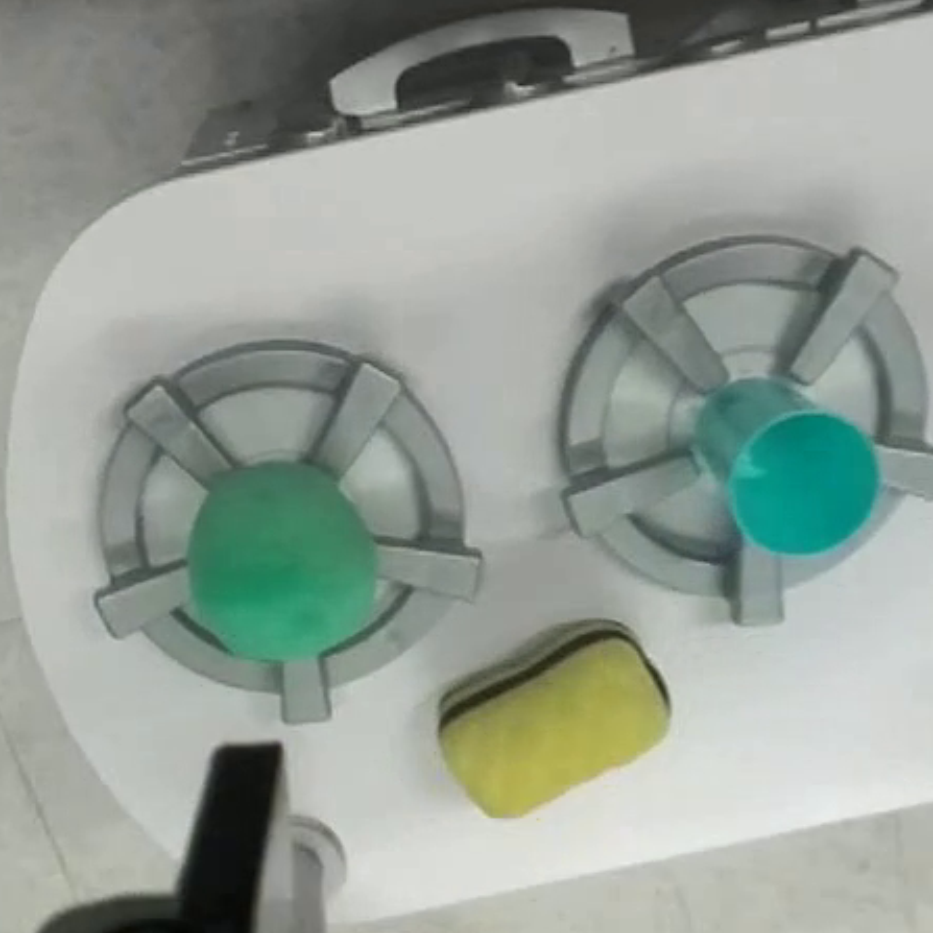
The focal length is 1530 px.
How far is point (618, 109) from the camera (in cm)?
51.0
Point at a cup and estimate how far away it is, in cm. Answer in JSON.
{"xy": [790, 468], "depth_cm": 47.3}
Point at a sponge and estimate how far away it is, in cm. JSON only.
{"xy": [554, 719], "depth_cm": 56.1}
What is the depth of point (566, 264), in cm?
53.0
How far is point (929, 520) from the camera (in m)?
0.566
